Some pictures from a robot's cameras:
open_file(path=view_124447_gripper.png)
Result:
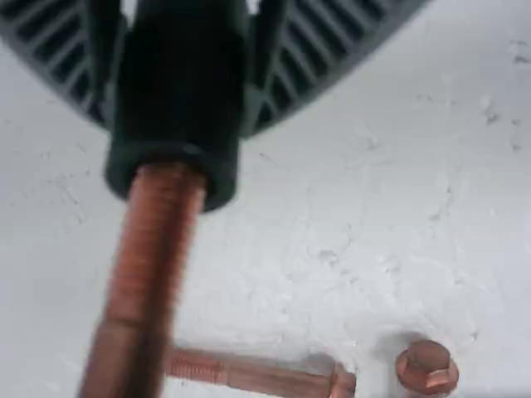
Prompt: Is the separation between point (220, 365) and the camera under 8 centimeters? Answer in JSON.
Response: {"value": false}

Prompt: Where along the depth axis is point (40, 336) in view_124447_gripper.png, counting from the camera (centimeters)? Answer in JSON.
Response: {"value_cm": 20.8}

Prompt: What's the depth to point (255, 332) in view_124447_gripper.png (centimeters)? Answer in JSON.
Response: {"value_cm": 20.1}

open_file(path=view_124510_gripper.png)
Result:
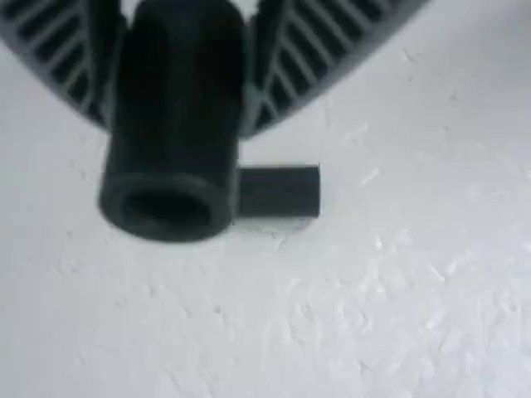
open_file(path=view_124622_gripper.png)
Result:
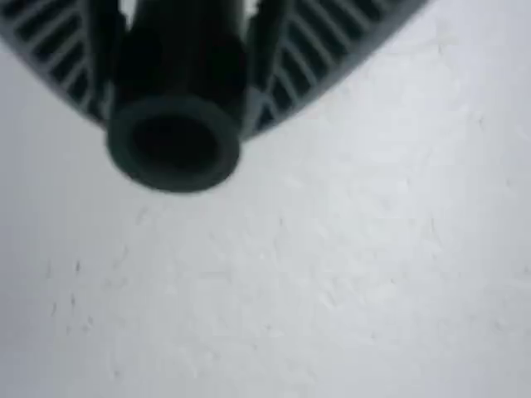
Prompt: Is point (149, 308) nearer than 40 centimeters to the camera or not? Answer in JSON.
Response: {"value": true}

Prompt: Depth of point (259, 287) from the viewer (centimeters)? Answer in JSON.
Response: {"value_cm": 26.1}

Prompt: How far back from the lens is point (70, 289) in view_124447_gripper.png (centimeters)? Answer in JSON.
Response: {"value_cm": 22.3}

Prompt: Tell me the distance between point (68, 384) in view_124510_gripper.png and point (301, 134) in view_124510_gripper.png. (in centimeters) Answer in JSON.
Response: {"value_cm": 24.9}

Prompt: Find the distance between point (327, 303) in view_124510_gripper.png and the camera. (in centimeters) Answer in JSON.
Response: {"value_cm": 27.9}

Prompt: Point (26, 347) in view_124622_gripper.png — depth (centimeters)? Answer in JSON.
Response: {"value_cm": 29.5}

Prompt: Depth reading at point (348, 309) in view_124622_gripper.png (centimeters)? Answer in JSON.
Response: {"value_cm": 24.3}

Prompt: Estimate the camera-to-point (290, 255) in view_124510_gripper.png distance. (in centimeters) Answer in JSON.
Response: {"value_cm": 27.2}

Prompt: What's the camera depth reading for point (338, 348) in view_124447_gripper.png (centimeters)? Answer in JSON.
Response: {"value_cm": 19.5}

